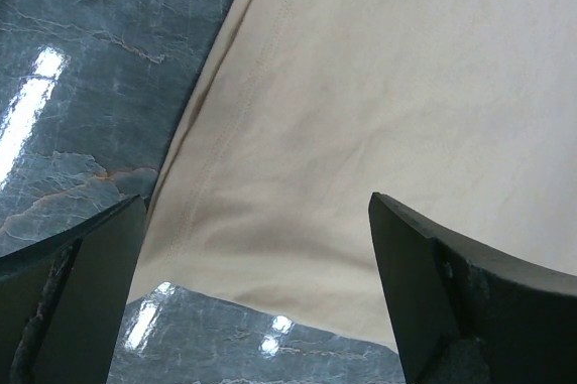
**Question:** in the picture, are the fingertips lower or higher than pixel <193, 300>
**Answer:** higher

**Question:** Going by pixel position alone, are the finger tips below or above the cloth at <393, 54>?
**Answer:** below

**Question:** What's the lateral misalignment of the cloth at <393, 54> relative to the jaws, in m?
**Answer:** right: 0.088 m

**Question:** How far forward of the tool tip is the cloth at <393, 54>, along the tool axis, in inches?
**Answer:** 5.1 in

